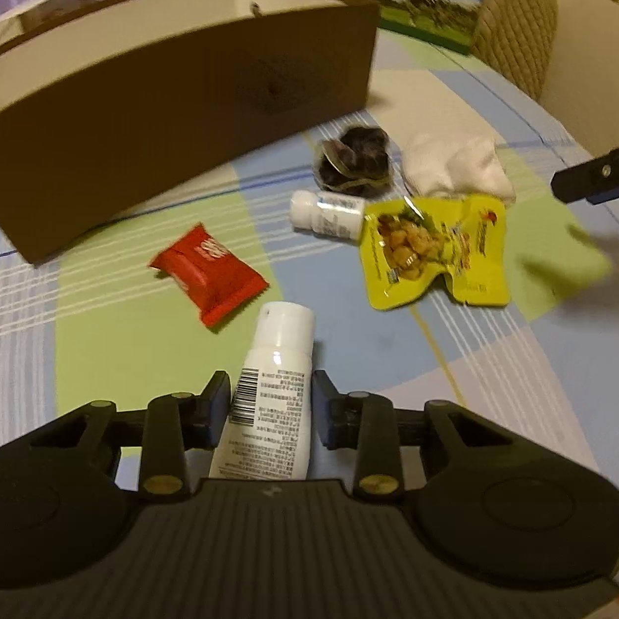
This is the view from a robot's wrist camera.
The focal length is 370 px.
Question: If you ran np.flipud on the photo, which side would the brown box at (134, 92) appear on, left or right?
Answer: Left.

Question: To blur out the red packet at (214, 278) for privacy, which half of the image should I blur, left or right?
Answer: Left.

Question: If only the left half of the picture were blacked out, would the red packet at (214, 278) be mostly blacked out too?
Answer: Yes.

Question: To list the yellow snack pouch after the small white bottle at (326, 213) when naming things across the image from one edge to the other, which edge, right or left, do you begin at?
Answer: Left.

